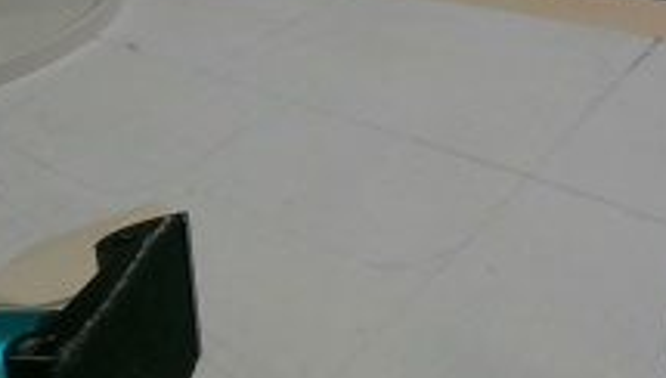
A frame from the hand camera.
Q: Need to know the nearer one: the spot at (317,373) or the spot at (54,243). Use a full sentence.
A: Out of the spot at (317,373) and the spot at (54,243), closest to the camera is the spot at (317,373).
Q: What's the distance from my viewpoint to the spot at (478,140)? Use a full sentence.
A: From the lens, the spot at (478,140) is about 27.1 cm away.
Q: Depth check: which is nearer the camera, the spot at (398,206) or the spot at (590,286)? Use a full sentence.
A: In the comparison between the spot at (398,206) and the spot at (590,286), the closer to the camera is the spot at (590,286).
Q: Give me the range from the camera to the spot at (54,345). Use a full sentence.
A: The scene depth at the spot at (54,345) is 6.7 cm.
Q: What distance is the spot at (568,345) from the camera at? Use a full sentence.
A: The spot at (568,345) sits 18.2 cm from the camera.
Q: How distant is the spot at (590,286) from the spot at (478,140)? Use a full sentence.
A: The spot at (478,140) and the spot at (590,286) are 9.0 cm apart.
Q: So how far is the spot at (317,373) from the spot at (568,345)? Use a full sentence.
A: The distance of the spot at (317,373) from the spot at (568,345) is about 7.1 cm.
